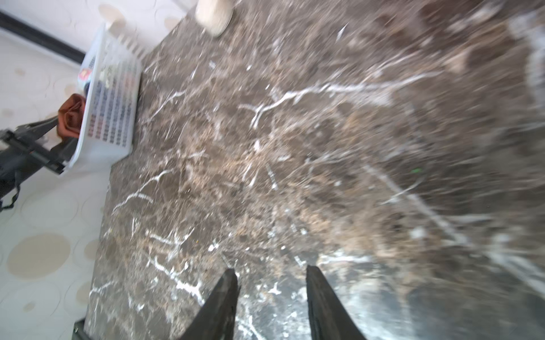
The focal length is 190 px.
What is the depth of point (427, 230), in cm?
13.9
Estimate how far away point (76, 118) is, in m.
0.441
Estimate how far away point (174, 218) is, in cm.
33.4
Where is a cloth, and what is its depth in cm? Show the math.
Position in the image: (72, 109)
Edges: (66, 137), (74, 94)
Size in pixels = sqrt((74 - 66)^2 + (137 - 94)^2) = 44 px
True size ≈ 10.2 cm
Depth = focal length * true size / size in pixels = 190 * 10.2 / 44 = 44.0 cm
